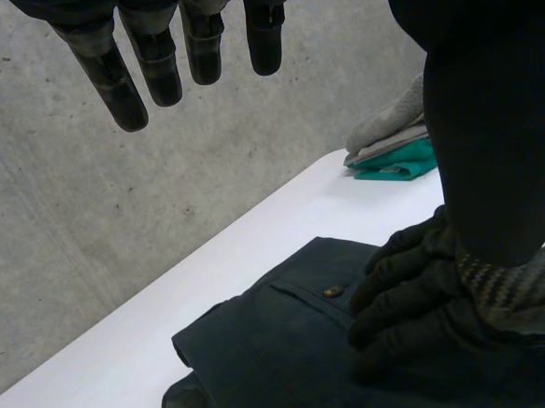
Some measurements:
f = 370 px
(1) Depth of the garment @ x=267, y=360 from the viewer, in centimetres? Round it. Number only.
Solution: 24
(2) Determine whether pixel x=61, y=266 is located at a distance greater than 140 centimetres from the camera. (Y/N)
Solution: N
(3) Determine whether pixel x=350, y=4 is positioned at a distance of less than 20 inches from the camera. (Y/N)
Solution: N
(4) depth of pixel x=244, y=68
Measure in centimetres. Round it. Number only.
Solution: 84
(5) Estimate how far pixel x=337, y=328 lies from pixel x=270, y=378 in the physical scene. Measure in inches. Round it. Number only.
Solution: 2
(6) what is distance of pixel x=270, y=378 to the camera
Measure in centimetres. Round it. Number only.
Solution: 22
